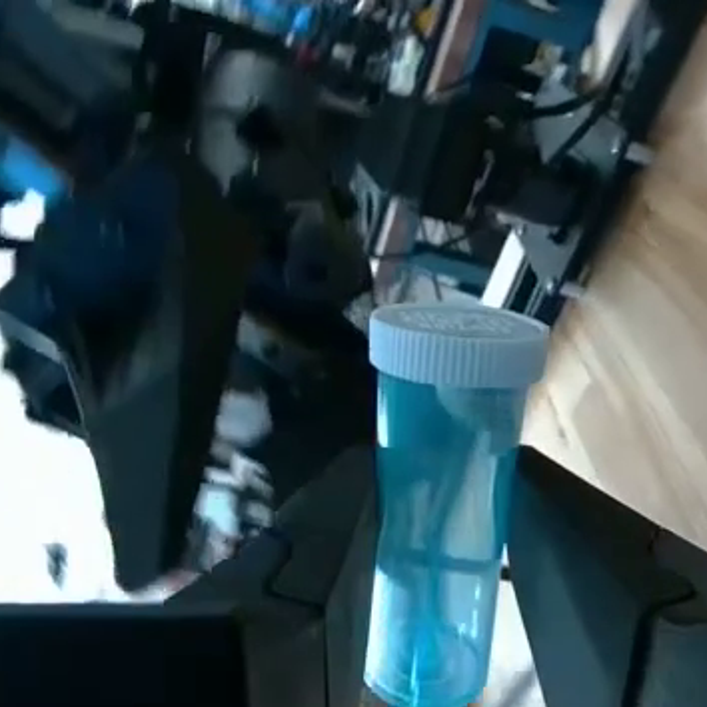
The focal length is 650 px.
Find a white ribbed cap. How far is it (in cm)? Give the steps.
Position in the image: (448, 346)
Opposite edges: (371, 341), (546, 349)
Span in pixels = √((546 − 371)² + (349 − 341)²) = 175 px
True span ≈ 2.5 cm
Depth = focal length × true span ÷ span in pixels = 650 × 2.5 ÷ 175 = 9.3 cm
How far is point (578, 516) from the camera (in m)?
0.08
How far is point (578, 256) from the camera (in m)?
0.48
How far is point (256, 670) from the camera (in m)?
0.04
